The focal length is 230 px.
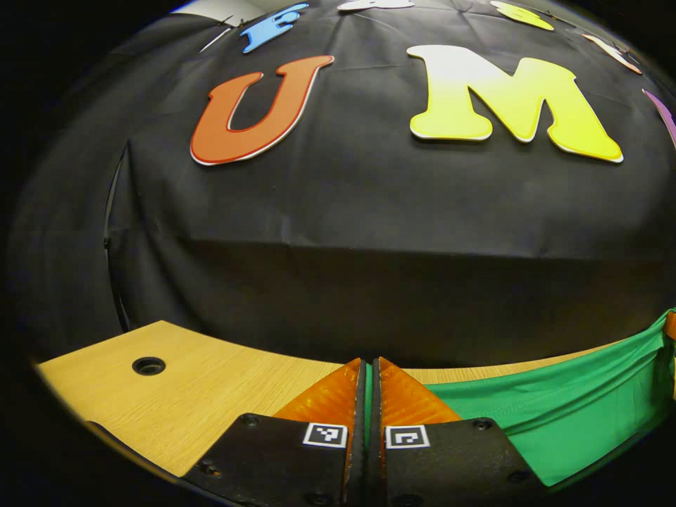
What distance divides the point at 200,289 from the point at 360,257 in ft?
0.921

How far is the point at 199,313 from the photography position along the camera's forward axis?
34.0cm

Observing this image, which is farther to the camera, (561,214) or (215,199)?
(215,199)

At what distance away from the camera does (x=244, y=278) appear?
0.987 ft

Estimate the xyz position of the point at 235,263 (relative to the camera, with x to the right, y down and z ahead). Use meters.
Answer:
(-0.149, 0.016, 0.302)

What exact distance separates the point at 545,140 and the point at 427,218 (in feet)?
0.763

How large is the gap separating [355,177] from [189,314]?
0.397 metres

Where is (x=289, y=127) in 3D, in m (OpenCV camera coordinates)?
(-0.078, -0.204, 0.276)

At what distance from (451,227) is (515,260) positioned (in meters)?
0.091

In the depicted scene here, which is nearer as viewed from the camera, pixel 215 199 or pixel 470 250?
pixel 470 250

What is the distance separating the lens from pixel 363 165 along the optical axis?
24.6 cm

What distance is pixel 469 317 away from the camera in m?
0.230

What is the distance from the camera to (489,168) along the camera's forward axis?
20.0 centimetres

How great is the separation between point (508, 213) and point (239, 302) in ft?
1.250

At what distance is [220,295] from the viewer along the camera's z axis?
31.9 centimetres

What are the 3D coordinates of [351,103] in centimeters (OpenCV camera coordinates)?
(0.8, -23.7, 25.0)

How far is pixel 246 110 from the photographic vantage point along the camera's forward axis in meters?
0.308

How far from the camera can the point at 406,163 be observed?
0.231 meters

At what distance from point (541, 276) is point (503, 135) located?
0.697 ft

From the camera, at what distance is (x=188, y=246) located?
330 mm
